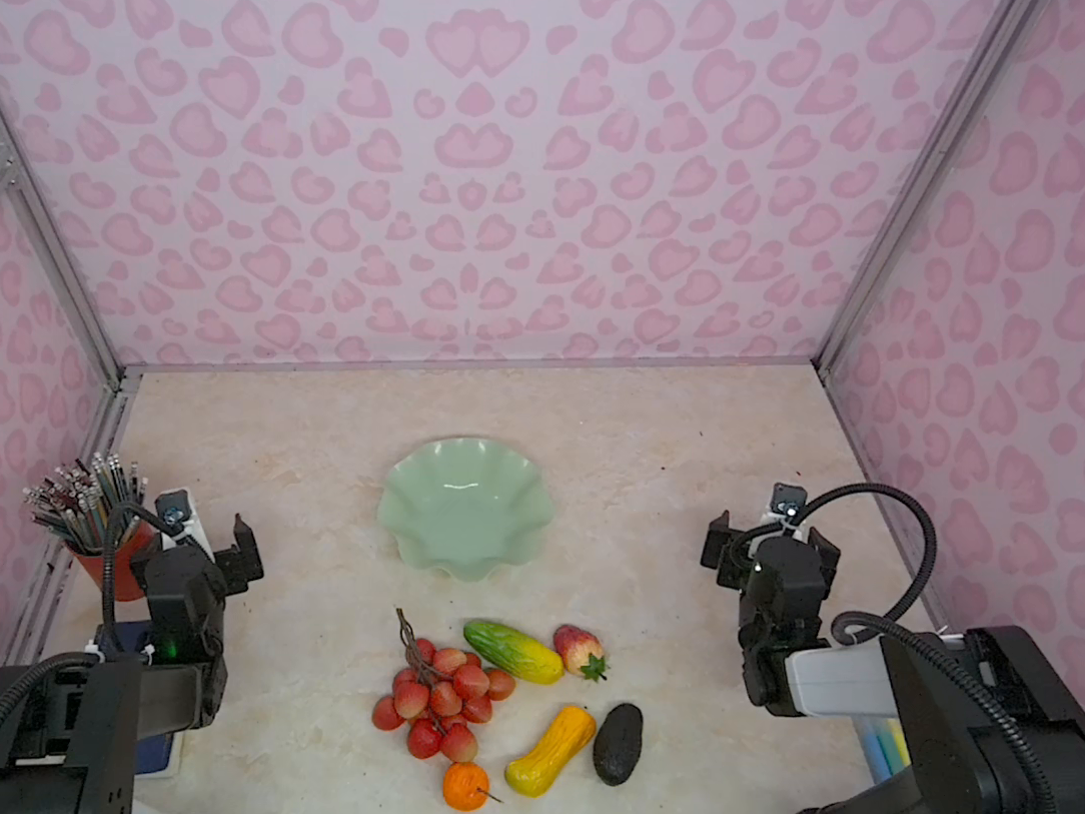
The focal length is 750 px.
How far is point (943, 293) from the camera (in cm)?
100.5
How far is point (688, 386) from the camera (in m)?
1.22
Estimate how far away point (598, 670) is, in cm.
87.5
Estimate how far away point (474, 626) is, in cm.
89.7
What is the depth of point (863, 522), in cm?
104.7
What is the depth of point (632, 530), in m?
1.04
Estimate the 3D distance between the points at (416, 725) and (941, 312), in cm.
86.9
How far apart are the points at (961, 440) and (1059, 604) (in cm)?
23.4
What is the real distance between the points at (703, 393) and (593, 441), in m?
0.22
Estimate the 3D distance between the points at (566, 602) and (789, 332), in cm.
62.2
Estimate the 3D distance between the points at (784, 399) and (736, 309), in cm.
16.5
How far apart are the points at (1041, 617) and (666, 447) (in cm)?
47.8
